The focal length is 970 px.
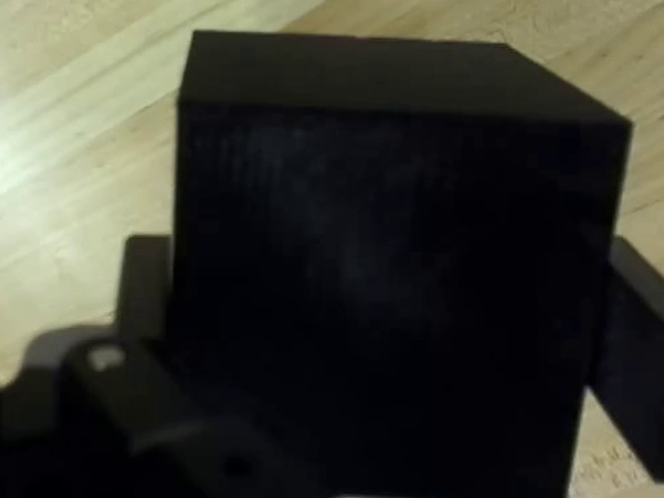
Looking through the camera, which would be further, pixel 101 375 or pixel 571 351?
pixel 571 351

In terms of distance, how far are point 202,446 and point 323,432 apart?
0.063 m

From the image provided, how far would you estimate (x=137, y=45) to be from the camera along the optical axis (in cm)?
31.7

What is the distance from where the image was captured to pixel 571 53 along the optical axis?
0.315 m

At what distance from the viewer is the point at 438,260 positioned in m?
0.149

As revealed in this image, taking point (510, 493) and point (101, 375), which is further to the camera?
point (510, 493)

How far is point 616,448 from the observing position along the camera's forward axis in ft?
1.226

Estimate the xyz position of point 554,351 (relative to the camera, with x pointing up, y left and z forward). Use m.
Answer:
(-0.015, -0.033, 0.156)

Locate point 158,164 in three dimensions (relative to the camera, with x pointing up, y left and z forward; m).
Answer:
(0.030, 0.061, 0.335)

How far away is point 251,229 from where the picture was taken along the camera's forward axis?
144mm

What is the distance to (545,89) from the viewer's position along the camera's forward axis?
16.5 cm

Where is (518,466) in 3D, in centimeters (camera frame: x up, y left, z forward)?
(-3.4, -2.9, 16.2)

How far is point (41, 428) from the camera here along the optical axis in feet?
0.365

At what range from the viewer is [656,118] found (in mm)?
323

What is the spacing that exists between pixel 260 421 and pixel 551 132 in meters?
0.062

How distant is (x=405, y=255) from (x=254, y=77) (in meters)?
0.038

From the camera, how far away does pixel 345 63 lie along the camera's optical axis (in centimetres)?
17.4

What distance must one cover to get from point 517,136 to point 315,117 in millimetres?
29

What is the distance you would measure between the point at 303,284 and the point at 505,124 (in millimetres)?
37
